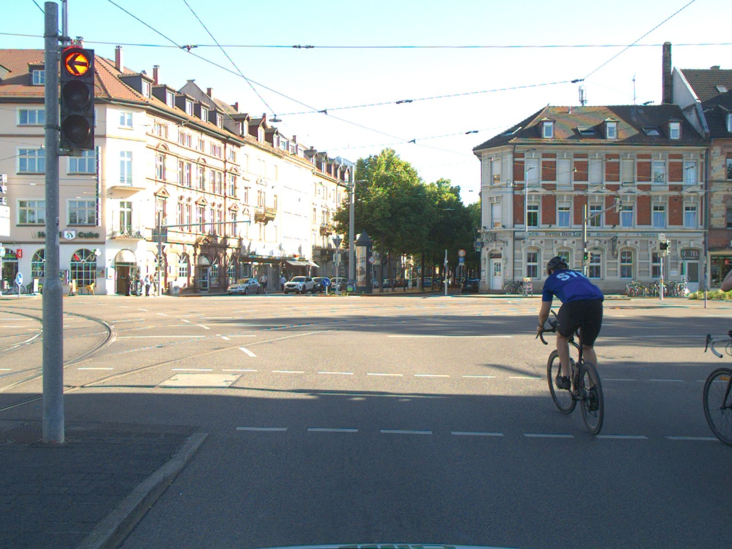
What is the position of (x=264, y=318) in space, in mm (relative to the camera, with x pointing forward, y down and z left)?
(22159, 1262, 3054)

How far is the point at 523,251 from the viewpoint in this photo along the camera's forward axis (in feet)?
190

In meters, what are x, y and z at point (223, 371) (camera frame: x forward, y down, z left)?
(10.57, 1.32, 2.05)

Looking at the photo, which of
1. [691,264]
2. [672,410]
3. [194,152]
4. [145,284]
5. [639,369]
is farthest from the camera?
[194,152]

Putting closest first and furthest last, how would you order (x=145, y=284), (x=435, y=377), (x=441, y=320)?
(x=435, y=377), (x=441, y=320), (x=145, y=284)

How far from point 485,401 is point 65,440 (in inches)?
187

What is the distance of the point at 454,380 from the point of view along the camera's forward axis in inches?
410

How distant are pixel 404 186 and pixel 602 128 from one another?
18516mm

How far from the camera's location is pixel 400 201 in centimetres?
6801

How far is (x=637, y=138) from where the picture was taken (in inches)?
2299

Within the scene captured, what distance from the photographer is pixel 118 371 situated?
10.4 m

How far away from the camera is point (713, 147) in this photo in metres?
58.5

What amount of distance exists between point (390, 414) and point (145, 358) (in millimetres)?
5760

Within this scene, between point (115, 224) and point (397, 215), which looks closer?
point (115, 224)

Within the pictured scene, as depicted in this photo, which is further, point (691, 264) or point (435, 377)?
point (691, 264)

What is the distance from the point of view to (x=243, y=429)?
7.07 metres

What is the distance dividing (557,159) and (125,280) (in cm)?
3590

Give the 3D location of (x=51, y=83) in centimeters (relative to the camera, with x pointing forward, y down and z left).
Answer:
(609, -152, 261)

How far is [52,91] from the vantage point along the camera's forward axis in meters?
6.03

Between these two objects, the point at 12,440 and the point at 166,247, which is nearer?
the point at 12,440

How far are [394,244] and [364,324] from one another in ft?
186

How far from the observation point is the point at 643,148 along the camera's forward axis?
58.4m

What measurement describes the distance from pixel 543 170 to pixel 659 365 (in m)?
47.6
